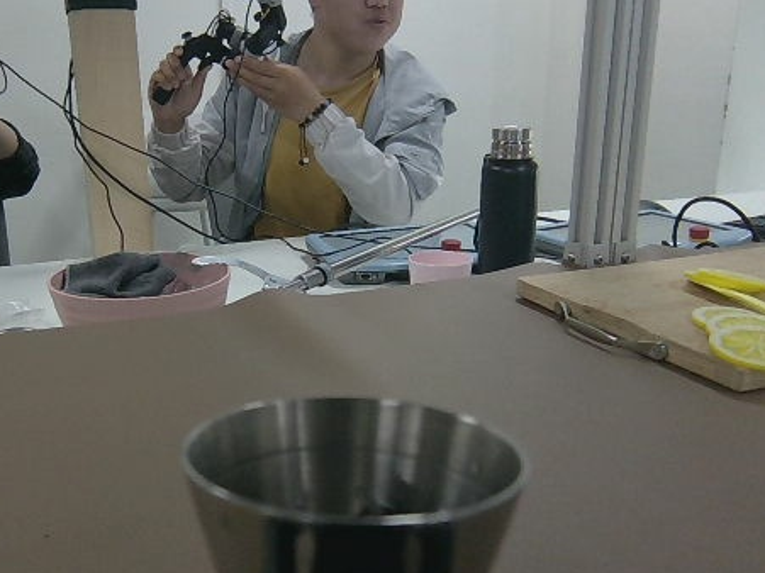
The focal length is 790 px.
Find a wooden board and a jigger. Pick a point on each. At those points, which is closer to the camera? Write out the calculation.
Wooden board: at (642, 302), depth: about 63.3 cm
Jigger: at (351, 561), depth: about 14.9 cm
Comparison: 14.9 < 63.3
Closer: jigger
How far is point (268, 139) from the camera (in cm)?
155.5
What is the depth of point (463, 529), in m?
0.161
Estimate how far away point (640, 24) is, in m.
0.717
